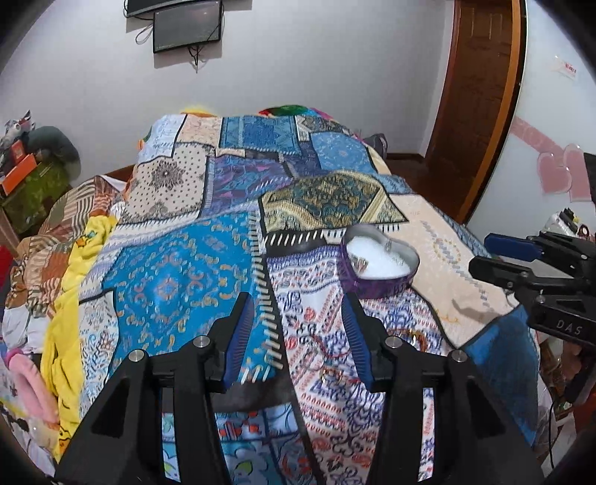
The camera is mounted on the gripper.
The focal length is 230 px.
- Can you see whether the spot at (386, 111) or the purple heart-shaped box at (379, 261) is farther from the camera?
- The spot at (386, 111)
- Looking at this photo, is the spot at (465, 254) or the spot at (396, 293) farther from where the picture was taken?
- The spot at (465, 254)
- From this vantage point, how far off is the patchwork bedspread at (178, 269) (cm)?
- ~26.5 cm
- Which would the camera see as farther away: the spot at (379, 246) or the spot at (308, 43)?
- The spot at (308, 43)
